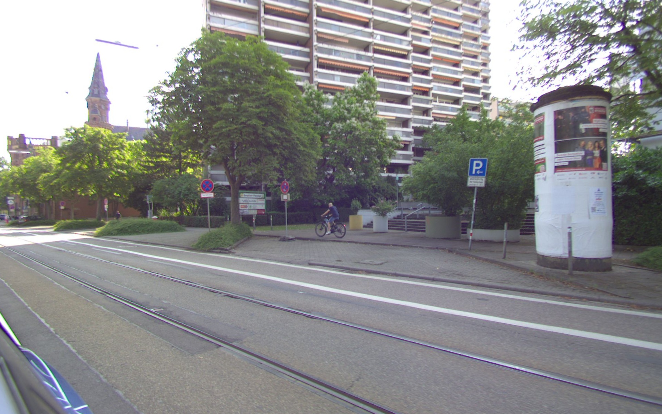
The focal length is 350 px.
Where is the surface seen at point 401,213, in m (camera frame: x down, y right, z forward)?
(0.37, 3.99, 19.69)

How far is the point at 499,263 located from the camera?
31.8ft

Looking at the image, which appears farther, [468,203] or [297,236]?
[297,236]

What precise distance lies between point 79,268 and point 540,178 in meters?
16.5

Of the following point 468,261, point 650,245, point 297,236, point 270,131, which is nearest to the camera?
point 650,245

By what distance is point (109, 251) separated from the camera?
15.7 m

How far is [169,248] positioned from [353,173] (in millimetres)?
15118

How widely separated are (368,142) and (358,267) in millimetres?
20678

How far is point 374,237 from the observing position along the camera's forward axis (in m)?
18.0

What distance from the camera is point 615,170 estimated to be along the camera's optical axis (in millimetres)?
7526

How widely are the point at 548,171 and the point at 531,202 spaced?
2268 millimetres

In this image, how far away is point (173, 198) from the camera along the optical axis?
3320 centimetres

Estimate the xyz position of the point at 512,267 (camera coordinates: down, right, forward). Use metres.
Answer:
(1.53, 4.73, 9.05)

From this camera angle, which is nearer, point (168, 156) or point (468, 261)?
point (468, 261)

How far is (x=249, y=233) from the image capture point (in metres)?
15.6

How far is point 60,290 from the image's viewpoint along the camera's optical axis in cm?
710

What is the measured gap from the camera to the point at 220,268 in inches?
391

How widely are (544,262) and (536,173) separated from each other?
17.5 ft

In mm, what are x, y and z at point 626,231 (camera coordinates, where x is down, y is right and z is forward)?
(507, 6266, 7397)

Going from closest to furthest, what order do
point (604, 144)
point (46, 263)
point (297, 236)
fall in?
point (604, 144) → point (46, 263) → point (297, 236)

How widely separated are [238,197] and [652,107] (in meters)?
35.3

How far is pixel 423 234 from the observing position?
19511 mm
